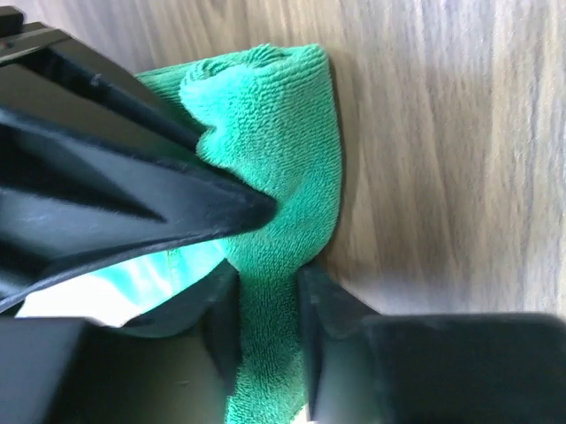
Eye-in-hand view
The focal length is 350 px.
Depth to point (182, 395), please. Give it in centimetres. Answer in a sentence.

The scene depth at point (182, 395) is 6.3 centimeters.

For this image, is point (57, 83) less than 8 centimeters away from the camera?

no

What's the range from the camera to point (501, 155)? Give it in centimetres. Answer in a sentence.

Seen from the camera, point (501, 155) lies at a depth of 9.5 centimeters.

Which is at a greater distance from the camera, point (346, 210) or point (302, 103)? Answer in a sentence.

Comparing point (302, 103) and point (346, 210), the more distant object is point (346, 210).

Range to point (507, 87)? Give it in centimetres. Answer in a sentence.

Point (507, 87) sits 8.8 centimeters from the camera.

